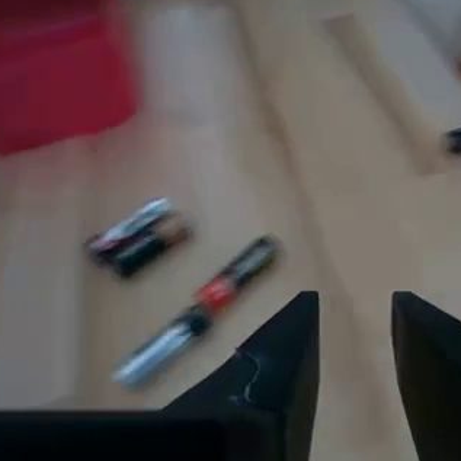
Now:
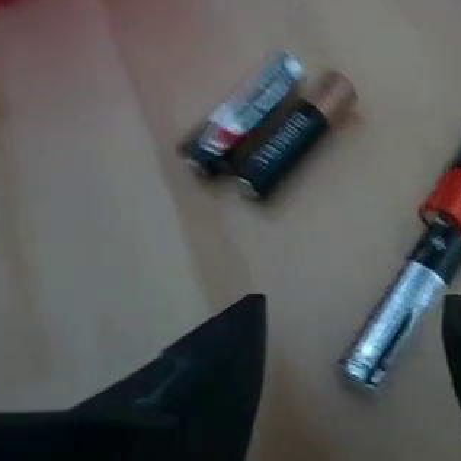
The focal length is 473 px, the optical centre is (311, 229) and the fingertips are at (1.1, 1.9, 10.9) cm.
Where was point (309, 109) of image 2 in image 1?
[157, 232]
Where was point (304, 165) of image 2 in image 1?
[155, 260]
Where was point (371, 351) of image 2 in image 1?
[131, 370]
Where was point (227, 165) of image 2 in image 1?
[110, 256]
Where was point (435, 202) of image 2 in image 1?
[198, 292]
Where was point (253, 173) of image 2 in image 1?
[116, 263]
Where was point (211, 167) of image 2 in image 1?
[102, 257]
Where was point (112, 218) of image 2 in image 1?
[44, 278]
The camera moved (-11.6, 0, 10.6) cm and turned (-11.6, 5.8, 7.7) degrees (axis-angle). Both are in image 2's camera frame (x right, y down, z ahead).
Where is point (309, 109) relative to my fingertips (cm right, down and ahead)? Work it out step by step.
Same point in image 1: (157, 232)
Lens distortion: small
Without the rotation = (157, 232) rotated by (11.6, -5.8, -7.7) degrees = (94, 159)
Shift in x = 94 − 309 = -215 px
Pixels from centre = 94 − 311 = -217 px
Depth = (focal length × move right − pixels from centre × move ahead) ÷ shift = (473 × (-11.6) − (-217) × 10.6) ÷ (-215) = (-5486.8 − (-2300.2)) ÷ (-215) = -3186.6 ÷ (-215) = 14.8 cm
Right of the camera = (x − centre x) × depth ÷ focal length = (309 − 311) × 14.8 ÷ 473 = -0.1 cm
Down from the camera = (y − centre y) × depth ÷ focal length = (109 − 229) × 14.8 ÷ 473 = -3.8 cm
Offset = (right, down, depth) − fingertips = (-0.1, -3.8, 14.8) − (1.1, 1.9, 10.9) = (-1.2, -5.7, 3.9) cm
Would closing now pinch that exact spot? no
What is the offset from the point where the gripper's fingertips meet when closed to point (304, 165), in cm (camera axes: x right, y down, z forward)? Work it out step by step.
Same point in image 1: (155, 260)
Lens distortion: small
Without the rotation = (155, 260) rotated by (11.6, -5.8, -7.7) degrees = (99, 188)
Shift in x = 99 − 304 = -205 px
Pixels from centre = 99 − 311 = -212 px
Depth = (focal length × move right − pixels from centre × move ahead) ÷ shift = (473 × (-11.6) − (-212) × 10.6) ÷ (-205) = (-5486.8 − (-2247.2)) ÷ (-205) = -3239.6 ÷ (-205) = 15.8 cm
Right of the camera = (x − centre x) × depth ÷ focal length = (304 − 311) × 15.8 ÷ 473 = -0.2 cm
Down from the camera = (y − centre y) × depth ÷ focal length = (165 − 229) × 15.8 ÷ 473 = -2.1 cm
Offset = (right, down, depth) − fingertips = (-0.2, -2.1, 15.8) − (1.1, 1.9, 10.9) = (-1.3, -4.0, 4.9) cm
Would closing now pinch that exact spot? no
